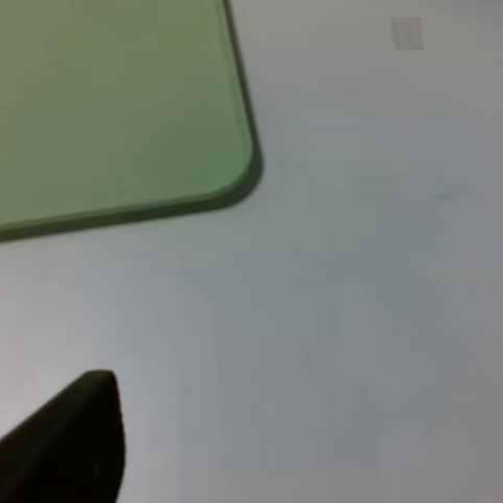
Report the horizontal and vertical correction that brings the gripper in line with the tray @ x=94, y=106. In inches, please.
left: 4.3; up: 0.6
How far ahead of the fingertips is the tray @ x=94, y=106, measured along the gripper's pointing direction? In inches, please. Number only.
9.7
